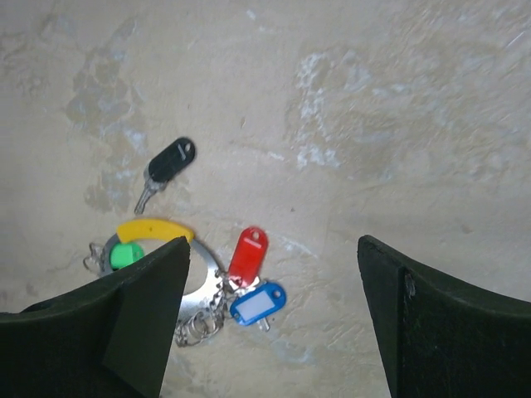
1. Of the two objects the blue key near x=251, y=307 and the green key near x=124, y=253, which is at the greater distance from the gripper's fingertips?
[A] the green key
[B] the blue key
A
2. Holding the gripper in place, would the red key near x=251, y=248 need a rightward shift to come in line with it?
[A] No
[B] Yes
B
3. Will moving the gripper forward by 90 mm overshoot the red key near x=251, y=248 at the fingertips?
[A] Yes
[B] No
A
